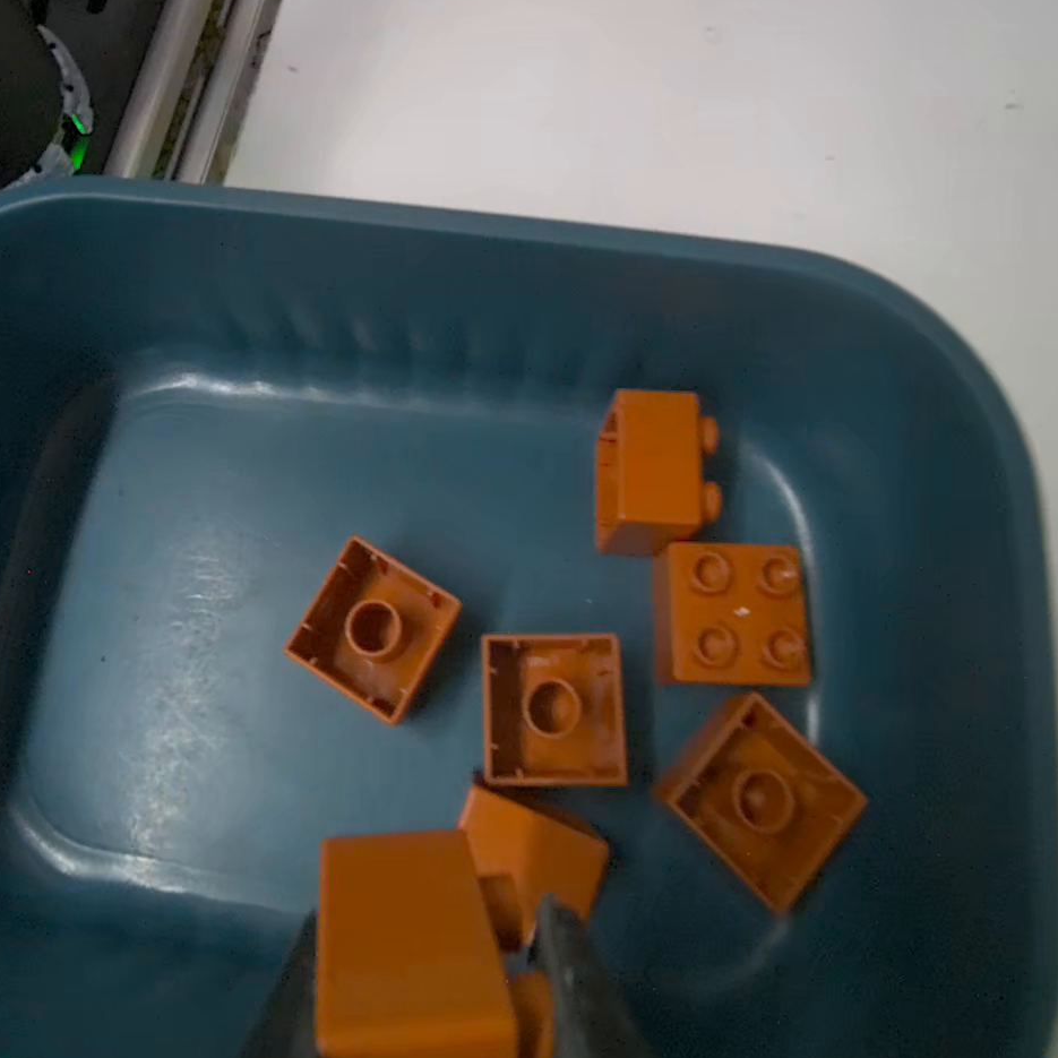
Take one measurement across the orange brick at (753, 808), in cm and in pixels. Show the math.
Physical size ≈ 3.1 cm
Opposite edges: (714, 850), (812, 748)
Apparent size = sqrt((812 - 714)^2 + (850 - 748)^2) = 141 px
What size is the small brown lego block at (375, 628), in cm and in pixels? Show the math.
Physical size ≈ 3.3 cm
Opposite edges: (338, 689), (412, 571)
Apparent size = sqrt((412 - 338)^2 + (689 - 571)^2) = 139 px
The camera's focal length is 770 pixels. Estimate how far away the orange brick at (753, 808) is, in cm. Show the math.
Distance = focal length * physical size / apparent size = 770 * 3.1 / 141 = 16.9 cm
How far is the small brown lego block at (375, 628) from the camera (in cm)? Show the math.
Distance = focal length * physical size / apparent size = 770 * 3.3 / 139 = 18.3 cm
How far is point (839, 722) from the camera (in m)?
0.188
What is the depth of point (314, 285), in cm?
18.6
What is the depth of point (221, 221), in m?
0.170
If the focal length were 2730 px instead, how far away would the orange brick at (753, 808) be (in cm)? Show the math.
Distance = focal length * physical size / apparent size = 2730 * 3.1 / 141 = 60.0 cm
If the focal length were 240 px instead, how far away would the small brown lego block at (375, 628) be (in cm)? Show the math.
Distance = focal length * physical size / apparent size = 240 * 3.3 / 139 = 5.7 cm
